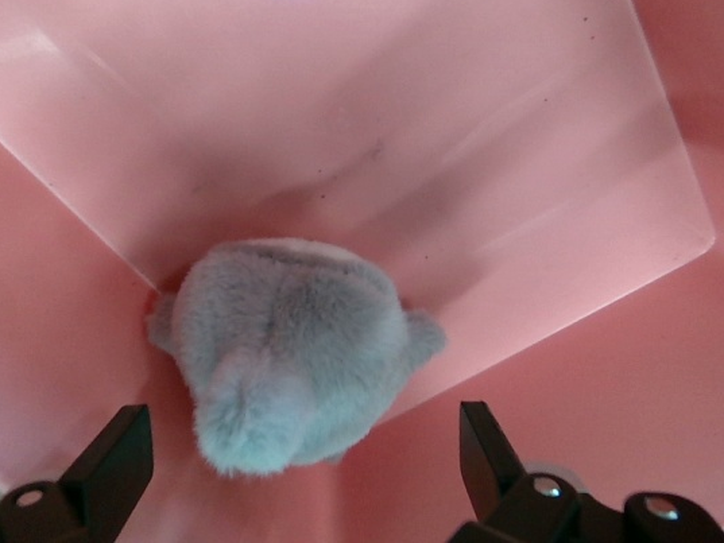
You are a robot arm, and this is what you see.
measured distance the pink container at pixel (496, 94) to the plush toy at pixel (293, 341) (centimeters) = 12
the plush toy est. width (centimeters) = 8
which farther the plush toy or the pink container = pink container
